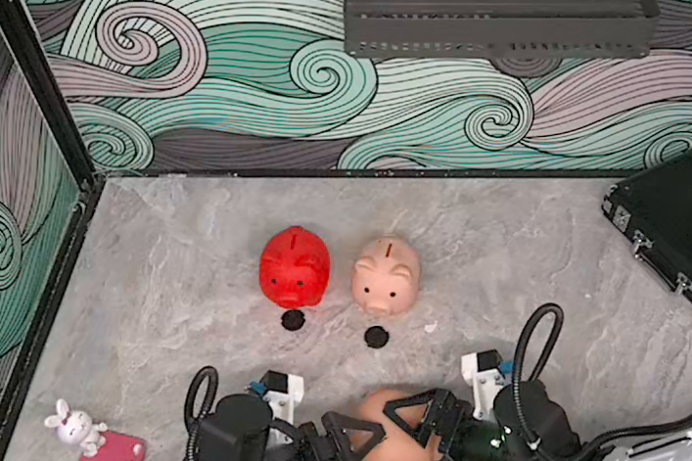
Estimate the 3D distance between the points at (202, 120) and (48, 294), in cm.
37.0
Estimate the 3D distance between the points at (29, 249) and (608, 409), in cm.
89.1
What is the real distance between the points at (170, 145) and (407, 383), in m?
0.592
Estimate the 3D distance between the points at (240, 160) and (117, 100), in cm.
21.8
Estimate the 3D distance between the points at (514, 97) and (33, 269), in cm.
81.6
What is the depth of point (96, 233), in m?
1.151
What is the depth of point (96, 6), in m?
1.038
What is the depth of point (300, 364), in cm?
100.5
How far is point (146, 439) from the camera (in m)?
0.922
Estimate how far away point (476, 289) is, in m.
1.087
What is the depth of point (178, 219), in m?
1.177
